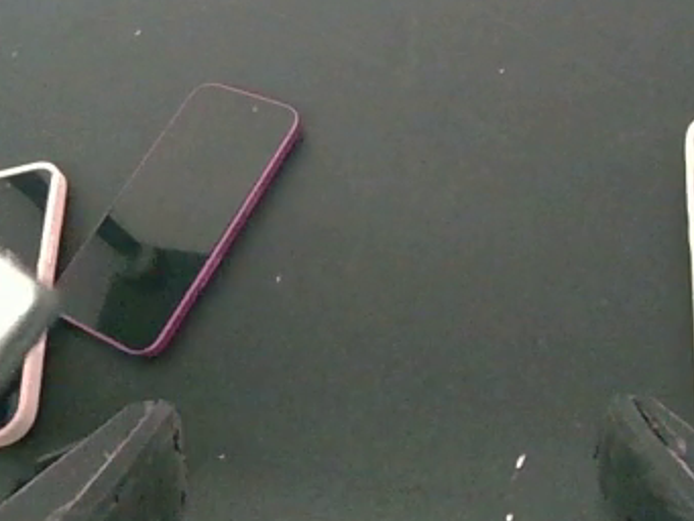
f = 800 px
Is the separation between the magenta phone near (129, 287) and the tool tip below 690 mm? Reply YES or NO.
YES
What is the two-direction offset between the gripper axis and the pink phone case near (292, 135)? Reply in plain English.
To center the pink phone case near (292, 135) on the tool axis, the gripper moves 48 mm to the left and 96 mm down.
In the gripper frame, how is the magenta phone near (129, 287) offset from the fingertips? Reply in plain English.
The fingertips will meet the magenta phone near (129, 287) after a gripper-frame move of 122 mm to the left, 150 mm down and 245 mm forward.
